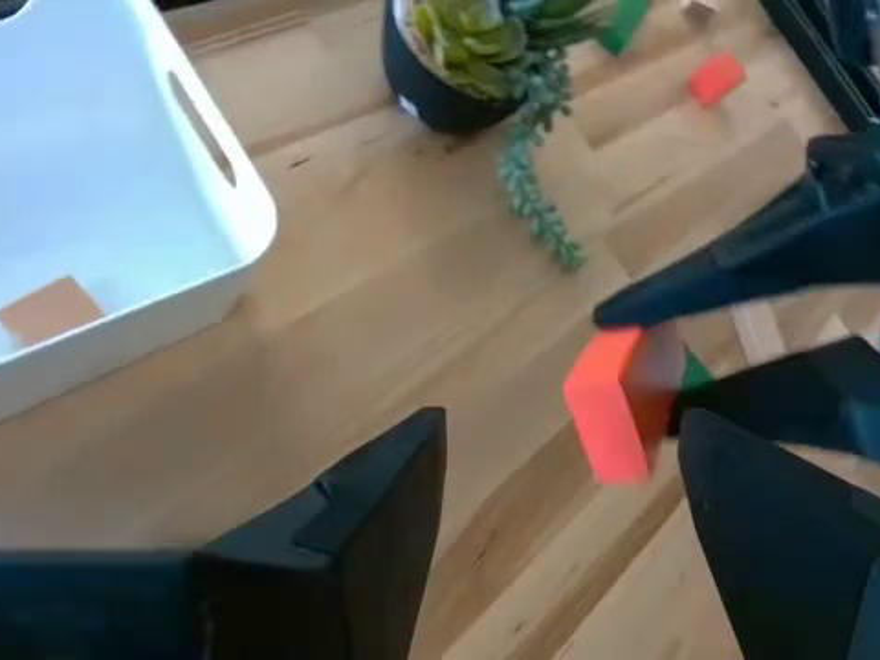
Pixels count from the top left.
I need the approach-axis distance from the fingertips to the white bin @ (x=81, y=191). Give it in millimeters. about 185 mm
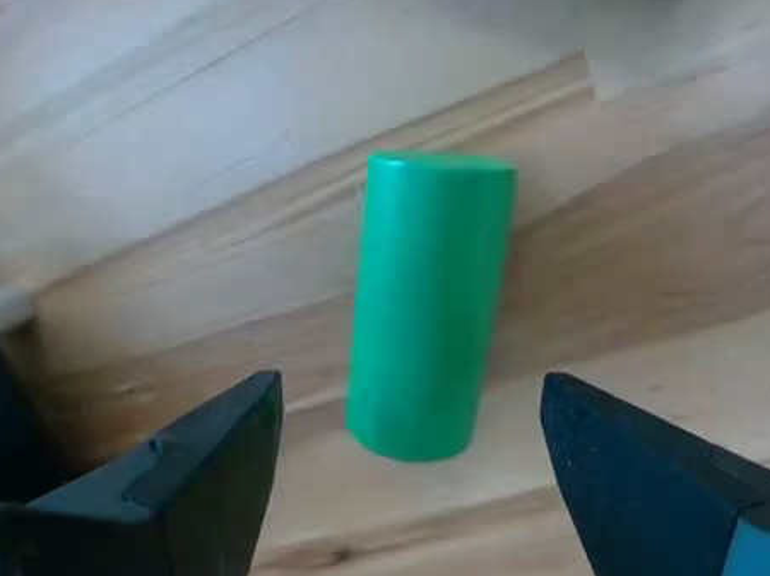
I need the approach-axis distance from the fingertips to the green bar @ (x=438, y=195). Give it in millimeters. about 7 mm
